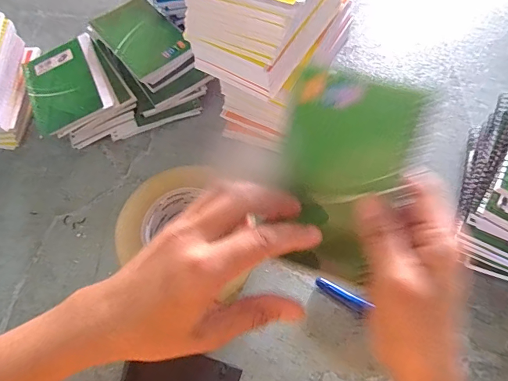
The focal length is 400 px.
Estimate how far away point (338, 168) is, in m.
0.234
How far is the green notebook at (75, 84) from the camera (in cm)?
48.8
